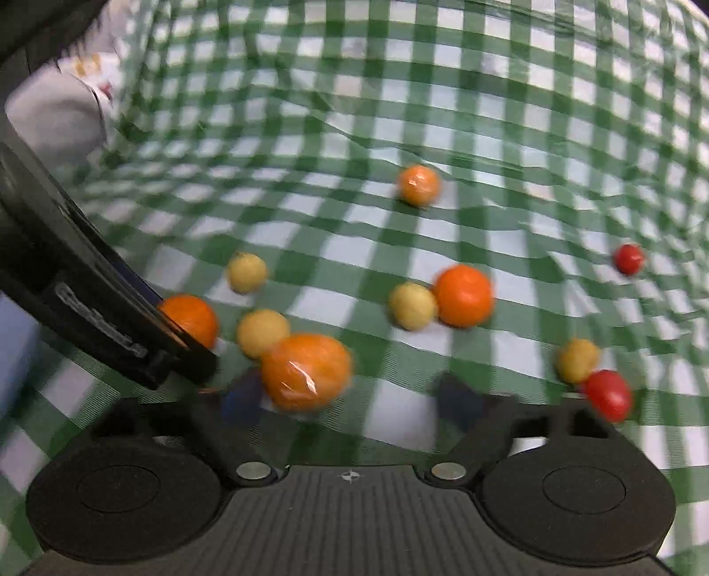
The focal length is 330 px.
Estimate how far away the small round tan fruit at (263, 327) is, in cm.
16.8
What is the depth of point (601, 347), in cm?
17.4
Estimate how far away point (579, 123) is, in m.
0.302
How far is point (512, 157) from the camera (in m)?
0.341
